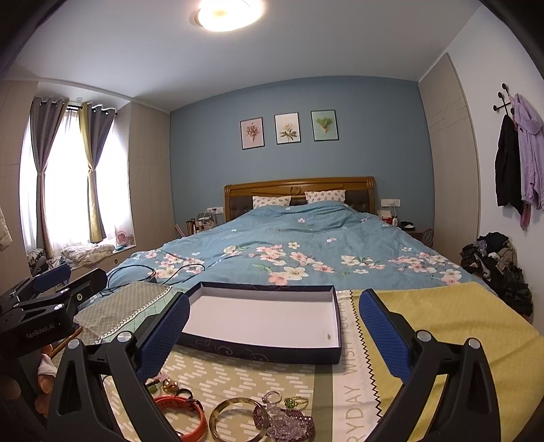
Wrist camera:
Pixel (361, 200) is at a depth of 85.1 in.
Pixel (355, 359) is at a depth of 9.1 in.
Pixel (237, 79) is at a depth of 81.5 in.
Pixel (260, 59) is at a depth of 65.6 in.
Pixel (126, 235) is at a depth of 86.4 in.
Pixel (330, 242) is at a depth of 46.6 in.
